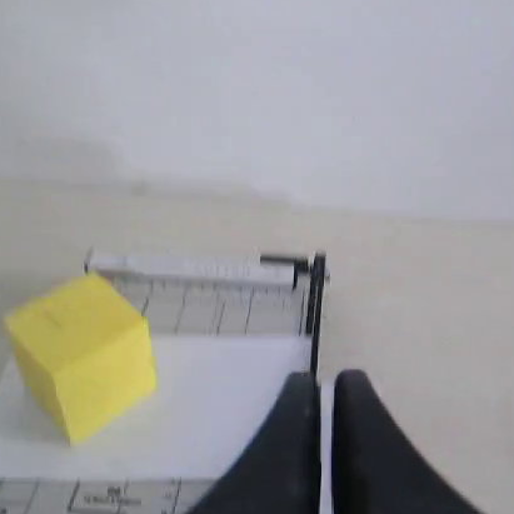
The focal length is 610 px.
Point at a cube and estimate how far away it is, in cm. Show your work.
Position in the image: (79, 338)
Opposite edges: (49, 294), (123, 412)
Apparent size = sqrt((123 - 49)^2 + (412 - 294)^2) = 139 px
True size: about 8.7 cm
Depth = focal length * true size / apparent size = 610 * 8.7 / 139 = 38.2 cm
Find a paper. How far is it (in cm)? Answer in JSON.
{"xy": [190, 429], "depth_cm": 39.5}
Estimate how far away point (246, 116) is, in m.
0.557
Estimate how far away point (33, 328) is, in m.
0.368
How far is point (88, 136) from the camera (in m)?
0.588
